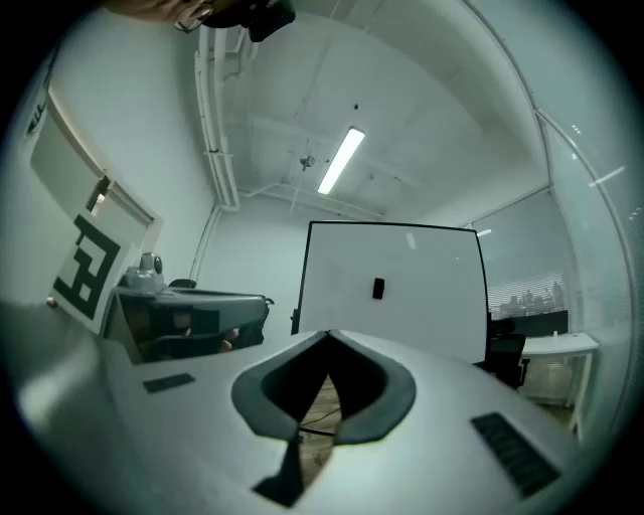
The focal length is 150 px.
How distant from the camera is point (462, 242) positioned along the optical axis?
0.781 meters

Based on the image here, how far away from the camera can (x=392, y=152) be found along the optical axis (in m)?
2.183

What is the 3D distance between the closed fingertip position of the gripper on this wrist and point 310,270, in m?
0.767

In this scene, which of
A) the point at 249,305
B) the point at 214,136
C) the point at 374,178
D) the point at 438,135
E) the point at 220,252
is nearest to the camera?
the point at 249,305

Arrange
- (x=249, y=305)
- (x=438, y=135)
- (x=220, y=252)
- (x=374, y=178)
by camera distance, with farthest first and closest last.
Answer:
(x=374, y=178)
(x=220, y=252)
(x=438, y=135)
(x=249, y=305)

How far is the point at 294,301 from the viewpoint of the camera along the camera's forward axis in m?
2.719

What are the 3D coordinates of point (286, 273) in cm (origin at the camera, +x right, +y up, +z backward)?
(-70.2, -32.3, -280.0)

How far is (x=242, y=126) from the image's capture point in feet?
5.833

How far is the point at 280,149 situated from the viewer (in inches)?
90.10

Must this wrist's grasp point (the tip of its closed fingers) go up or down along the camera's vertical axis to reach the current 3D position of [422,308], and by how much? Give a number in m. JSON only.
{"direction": "down", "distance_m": 0.228}

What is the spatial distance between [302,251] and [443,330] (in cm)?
264.1

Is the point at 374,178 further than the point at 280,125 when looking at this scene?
Yes

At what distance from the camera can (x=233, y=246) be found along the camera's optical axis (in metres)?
2.585

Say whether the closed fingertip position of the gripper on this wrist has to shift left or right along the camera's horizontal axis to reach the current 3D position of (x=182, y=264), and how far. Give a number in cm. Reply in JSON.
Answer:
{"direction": "left", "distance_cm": 206.1}

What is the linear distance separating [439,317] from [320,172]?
116.73 inches

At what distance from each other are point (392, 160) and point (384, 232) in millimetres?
2310

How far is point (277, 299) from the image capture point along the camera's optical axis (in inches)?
103.34

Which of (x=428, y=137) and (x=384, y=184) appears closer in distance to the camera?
(x=428, y=137)

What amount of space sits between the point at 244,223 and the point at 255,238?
394 millimetres

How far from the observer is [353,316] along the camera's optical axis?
29.70 inches

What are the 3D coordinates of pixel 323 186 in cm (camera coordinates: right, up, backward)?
(-0.2, 105.0, -217.8)

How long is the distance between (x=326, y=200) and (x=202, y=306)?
359.7 centimetres

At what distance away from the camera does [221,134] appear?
1252mm

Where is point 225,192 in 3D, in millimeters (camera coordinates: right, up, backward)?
(-1647, 1070, -2199)

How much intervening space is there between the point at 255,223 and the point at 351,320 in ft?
9.037

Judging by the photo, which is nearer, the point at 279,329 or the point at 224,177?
the point at 224,177

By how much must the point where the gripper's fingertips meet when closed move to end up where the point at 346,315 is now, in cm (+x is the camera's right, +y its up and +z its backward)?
(12.8, -25.8, -65.4)
